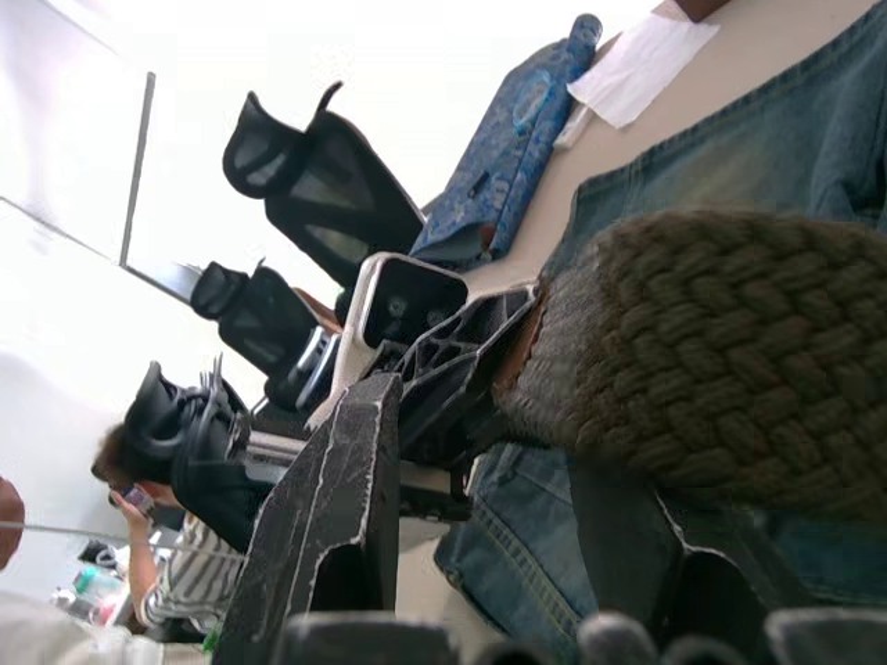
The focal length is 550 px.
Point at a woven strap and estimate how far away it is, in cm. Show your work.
Pixel: (710, 352)
Edge pixels: (688, 492), (716, 214)
Size in the image = √((716 - 688)² + (492 - 214)²) = 279 px
Physical size ≈ 3.3 cm
Distance from the camera = focal length × physical size / size in the image = 550 × 3.3 / 279 = 6.5 cm
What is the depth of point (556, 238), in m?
0.523
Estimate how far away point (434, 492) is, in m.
0.158
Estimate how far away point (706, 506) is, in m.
0.062
